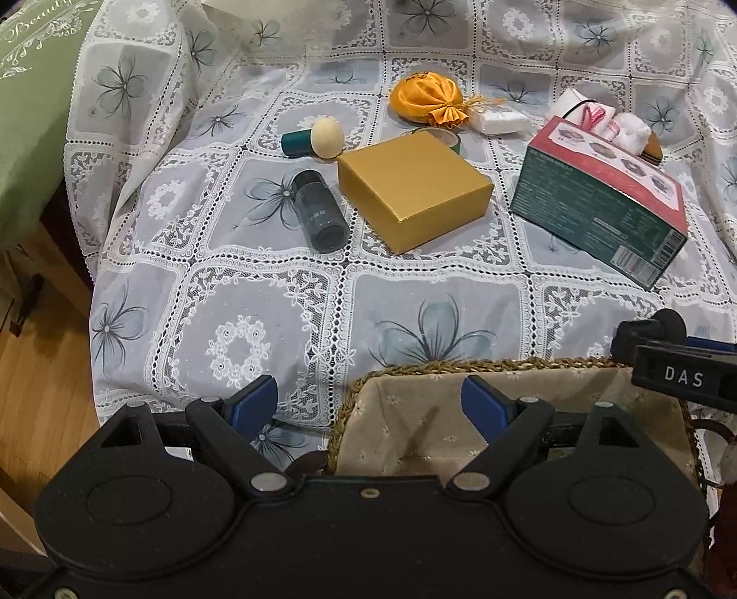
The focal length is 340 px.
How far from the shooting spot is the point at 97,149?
220 millimetres

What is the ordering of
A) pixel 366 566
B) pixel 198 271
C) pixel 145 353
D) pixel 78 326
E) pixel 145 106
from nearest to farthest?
pixel 366 566 < pixel 145 353 < pixel 198 271 < pixel 145 106 < pixel 78 326

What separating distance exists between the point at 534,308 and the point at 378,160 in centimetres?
15.1

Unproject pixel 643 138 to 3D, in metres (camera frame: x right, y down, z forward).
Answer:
(0.324, -0.194, 0.279)

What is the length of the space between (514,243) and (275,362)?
0.187 m

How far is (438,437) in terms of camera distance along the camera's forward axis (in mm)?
222

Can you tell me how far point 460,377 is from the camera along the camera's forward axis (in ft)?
0.617

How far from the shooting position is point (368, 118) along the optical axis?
1.118 ft

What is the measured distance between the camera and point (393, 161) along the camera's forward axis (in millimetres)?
239

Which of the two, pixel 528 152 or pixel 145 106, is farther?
pixel 145 106

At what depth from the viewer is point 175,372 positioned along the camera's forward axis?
0.643ft

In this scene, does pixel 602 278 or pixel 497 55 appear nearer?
pixel 602 278

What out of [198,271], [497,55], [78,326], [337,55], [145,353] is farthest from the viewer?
[78,326]

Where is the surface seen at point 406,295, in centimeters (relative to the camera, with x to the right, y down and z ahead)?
(2.1, -0.3, 21.2)

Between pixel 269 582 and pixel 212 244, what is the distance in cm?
24.6

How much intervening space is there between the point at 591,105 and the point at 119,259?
1.634 ft

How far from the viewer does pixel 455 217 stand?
9.25 inches

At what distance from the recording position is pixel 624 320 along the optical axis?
19.6cm

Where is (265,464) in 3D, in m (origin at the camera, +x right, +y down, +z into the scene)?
(-0.023, 0.035, 0.064)

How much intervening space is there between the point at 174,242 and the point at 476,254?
0.767 feet

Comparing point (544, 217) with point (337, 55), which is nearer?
point (544, 217)

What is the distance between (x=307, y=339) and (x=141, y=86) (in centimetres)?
33.0

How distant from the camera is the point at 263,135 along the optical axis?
315 millimetres
